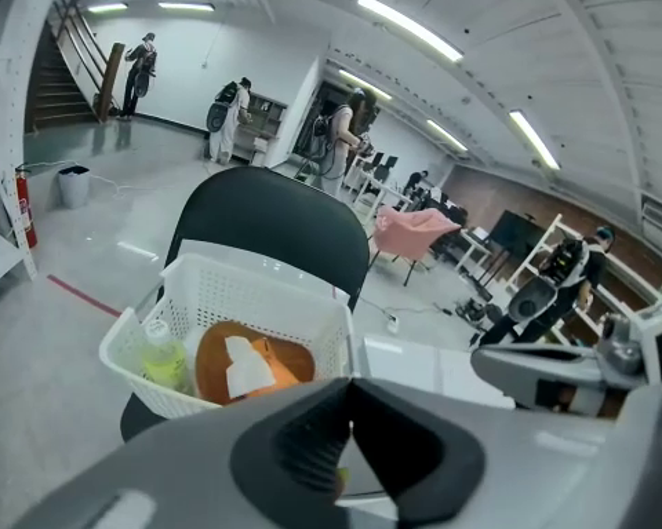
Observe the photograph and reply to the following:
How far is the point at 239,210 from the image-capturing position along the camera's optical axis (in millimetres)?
424

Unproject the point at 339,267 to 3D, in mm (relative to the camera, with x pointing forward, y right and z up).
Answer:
(483, 21, -8)

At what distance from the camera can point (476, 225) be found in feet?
14.472

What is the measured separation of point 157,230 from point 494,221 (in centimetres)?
571.1

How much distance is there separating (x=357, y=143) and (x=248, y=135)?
2.581m

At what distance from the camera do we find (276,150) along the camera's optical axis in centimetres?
370.9

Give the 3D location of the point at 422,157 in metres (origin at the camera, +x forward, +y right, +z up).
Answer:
(5.230, 2.551, 3.079)

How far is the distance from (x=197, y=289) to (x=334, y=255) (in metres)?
0.306

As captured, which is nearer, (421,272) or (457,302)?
(457,302)

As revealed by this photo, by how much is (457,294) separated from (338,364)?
120.85 inches

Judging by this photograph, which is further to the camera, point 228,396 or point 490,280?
point 490,280

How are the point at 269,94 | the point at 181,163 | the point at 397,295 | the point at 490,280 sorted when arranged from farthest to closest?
1. the point at 490,280
2. the point at 269,94
3. the point at 181,163
4. the point at 397,295

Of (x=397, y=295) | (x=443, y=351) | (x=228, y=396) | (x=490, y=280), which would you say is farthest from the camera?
(x=490, y=280)

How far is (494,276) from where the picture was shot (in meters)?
3.415

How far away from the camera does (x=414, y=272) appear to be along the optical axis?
2.687 metres

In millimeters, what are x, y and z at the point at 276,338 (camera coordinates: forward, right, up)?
(467, -130, -173)

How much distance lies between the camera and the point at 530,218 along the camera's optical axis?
2877 millimetres

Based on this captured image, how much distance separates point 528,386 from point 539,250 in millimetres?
4021

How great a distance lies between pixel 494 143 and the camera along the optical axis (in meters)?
3.478

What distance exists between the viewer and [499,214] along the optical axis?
12.608ft

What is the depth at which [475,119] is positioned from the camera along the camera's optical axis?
10.116 ft

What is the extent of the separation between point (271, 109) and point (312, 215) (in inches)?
155.01

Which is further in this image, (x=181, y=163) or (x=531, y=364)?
(x=181, y=163)
